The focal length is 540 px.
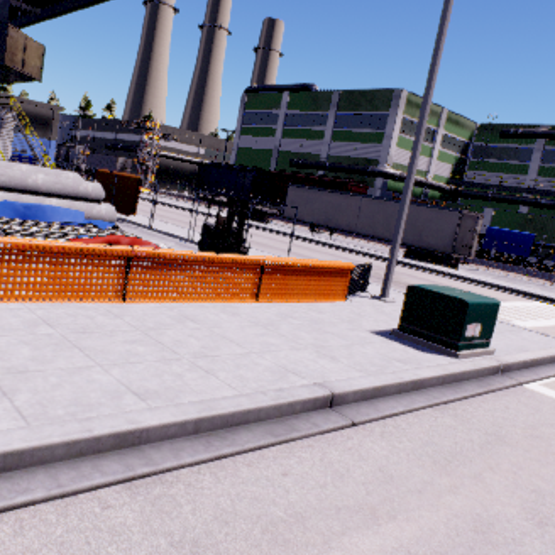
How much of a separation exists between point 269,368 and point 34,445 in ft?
12.3

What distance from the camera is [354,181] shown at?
5289 centimetres

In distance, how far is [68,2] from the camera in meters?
18.3

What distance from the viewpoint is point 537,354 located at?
12080mm

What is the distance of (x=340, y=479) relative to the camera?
5.45 meters

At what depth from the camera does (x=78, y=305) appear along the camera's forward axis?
885 centimetres

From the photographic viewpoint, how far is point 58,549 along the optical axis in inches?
144

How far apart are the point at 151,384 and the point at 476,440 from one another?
13.9 feet

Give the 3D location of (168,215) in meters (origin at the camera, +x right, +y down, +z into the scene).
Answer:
(-7.68, -4.30, 37.07)

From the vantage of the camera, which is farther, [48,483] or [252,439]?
[252,439]

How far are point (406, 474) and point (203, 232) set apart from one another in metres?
13.9

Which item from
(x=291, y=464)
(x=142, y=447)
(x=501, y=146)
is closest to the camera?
(x=142, y=447)

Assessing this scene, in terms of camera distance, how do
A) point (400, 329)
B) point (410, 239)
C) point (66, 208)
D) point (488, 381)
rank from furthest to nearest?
1. point (410, 239)
2. point (66, 208)
3. point (400, 329)
4. point (488, 381)

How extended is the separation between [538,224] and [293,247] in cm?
3319

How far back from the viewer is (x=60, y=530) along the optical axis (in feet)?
12.6

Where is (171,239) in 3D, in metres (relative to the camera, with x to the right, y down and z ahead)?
(-4.45, -1.59, 22.20)

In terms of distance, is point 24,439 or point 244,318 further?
point 244,318

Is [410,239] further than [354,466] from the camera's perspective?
Yes

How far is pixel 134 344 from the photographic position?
7441 millimetres

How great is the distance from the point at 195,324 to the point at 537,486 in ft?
17.6

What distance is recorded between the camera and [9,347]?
20.9 ft

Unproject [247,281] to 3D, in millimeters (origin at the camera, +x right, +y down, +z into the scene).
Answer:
(-675, 88, 11672)

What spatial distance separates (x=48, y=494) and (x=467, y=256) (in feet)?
107
